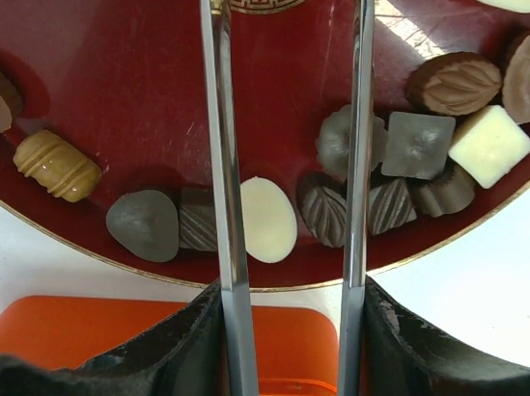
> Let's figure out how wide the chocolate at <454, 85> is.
approximately 0.024 metres
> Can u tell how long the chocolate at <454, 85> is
approximately 0.036 metres
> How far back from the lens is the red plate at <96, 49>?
approximately 0.167 metres
